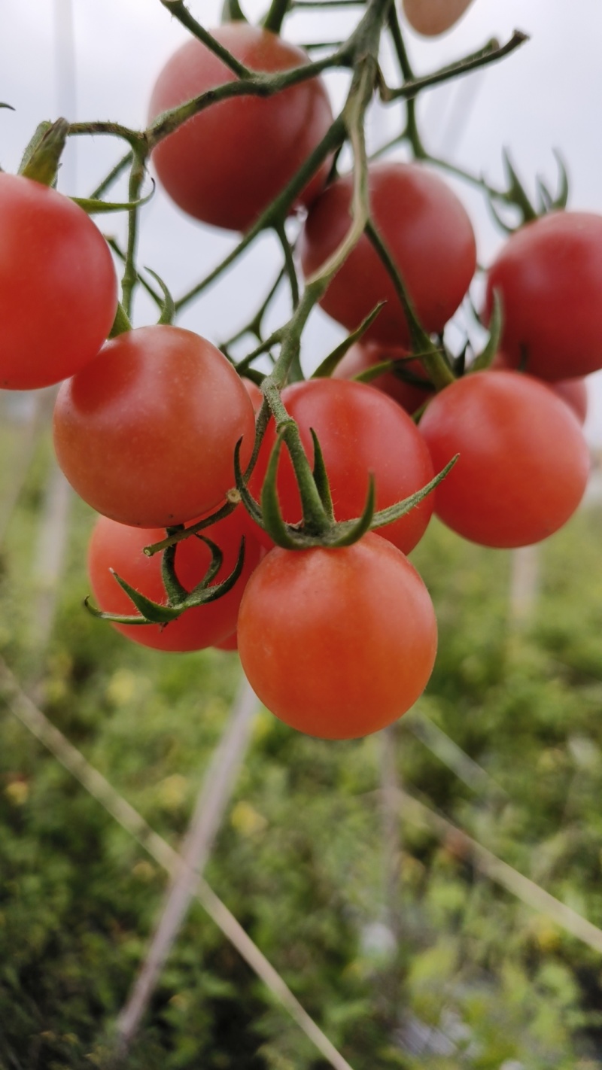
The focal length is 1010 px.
The cherry tomato near [337, 636] appears at a camera distance of 118 mm.
Seen from the camera, the ripe red tomato near [238, 129] lies at a depth of 160 mm.
The green calyx near [322, 514] appears at a camera distance of 120 mm.
The distance from the camera to the point at [80, 390] is 121 mm.
